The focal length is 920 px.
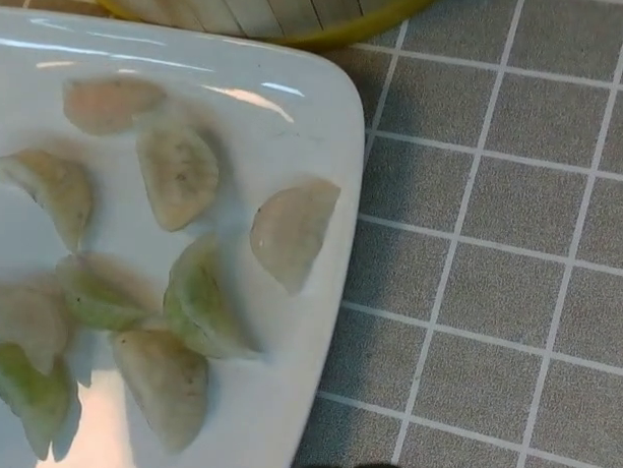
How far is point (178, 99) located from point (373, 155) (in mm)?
90

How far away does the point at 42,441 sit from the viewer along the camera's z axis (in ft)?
1.230

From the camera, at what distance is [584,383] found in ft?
1.146

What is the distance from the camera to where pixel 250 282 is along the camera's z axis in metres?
0.381

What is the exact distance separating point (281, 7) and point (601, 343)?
7.23 inches

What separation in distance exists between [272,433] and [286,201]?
0.092 meters

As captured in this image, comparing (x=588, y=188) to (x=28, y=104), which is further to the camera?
(x=28, y=104)

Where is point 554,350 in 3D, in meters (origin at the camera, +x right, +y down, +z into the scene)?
(0.094, 0.045, 0.356)

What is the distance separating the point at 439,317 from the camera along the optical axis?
369 mm

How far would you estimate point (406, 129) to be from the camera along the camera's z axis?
39.6cm

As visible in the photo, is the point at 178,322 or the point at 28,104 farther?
the point at 28,104

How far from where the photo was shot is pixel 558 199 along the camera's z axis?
373mm

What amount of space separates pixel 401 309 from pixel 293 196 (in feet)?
0.209

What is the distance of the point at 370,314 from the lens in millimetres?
375

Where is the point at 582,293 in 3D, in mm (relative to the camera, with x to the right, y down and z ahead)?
(106, 23, 360)

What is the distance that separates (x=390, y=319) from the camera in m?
0.373

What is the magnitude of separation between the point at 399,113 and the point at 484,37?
0.160 ft

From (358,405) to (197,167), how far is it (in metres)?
0.118

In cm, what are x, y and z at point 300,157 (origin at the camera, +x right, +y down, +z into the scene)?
(-0.5, -3.2, 38.9)

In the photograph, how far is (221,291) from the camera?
15.00 inches
